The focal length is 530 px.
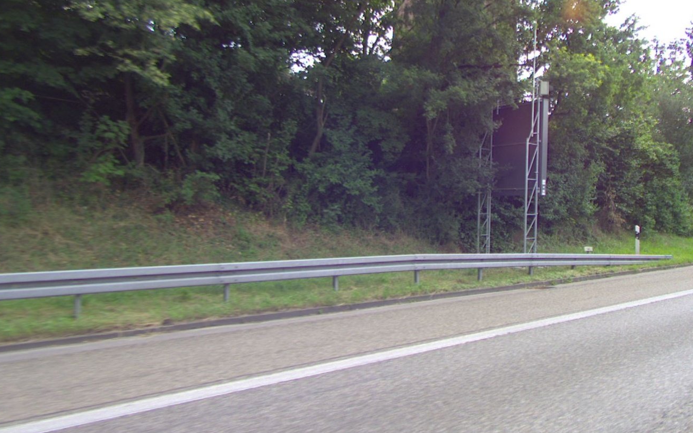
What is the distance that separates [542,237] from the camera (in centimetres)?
1791

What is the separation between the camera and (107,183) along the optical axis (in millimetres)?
12310

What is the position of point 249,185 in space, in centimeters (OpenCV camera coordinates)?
(-243, -76, 1379)

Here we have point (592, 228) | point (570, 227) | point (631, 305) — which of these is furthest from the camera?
point (592, 228)

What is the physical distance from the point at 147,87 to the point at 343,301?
6.64 metres

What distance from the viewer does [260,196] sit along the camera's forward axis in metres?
13.7

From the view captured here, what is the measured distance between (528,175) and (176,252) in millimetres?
9578

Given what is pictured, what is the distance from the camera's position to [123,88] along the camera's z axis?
1567cm

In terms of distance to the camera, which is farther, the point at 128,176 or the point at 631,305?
the point at 128,176

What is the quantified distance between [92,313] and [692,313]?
8963mm

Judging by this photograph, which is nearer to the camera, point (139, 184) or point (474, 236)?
point (139, 184)

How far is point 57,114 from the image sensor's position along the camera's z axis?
13.3 meters

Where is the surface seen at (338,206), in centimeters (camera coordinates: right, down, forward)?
(-20, -27, 1461)

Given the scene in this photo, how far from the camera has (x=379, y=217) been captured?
1518 centimetres

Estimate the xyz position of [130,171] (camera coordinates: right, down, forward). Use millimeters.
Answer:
(-4708, -957, 12169)

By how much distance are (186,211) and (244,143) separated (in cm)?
223

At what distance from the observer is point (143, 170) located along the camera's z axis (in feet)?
42.0

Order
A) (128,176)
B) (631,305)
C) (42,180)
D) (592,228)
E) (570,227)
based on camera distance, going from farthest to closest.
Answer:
(592,228) → (570,227) → (128,176) → (42,180) → (631,305)

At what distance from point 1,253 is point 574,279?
1242cm

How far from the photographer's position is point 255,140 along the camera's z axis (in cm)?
1426

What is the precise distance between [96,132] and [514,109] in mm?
11584

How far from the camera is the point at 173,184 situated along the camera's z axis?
42.4ft

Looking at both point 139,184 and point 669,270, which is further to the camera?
point 669,270
